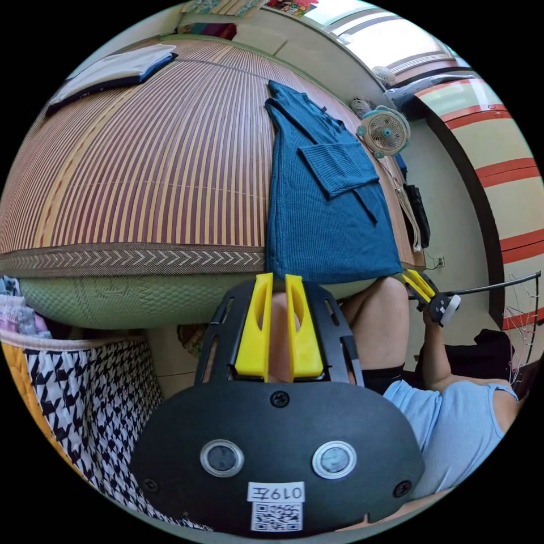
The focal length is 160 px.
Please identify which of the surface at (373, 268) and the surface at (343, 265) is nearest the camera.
the surface at (343, 265)
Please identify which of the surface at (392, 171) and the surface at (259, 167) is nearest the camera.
the surface at (259, 167)
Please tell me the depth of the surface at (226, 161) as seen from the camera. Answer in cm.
The camera is 20.8cm from the surface at (226, 161).
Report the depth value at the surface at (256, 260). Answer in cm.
The surface at (256, 260) sits about 23.1cm away.
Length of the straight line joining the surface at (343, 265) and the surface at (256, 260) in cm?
Looks like 22.0cm.
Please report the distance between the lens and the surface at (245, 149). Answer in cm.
22.8cm from the camera.
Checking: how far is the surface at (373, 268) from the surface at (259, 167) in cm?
Roughly 40.5cm.
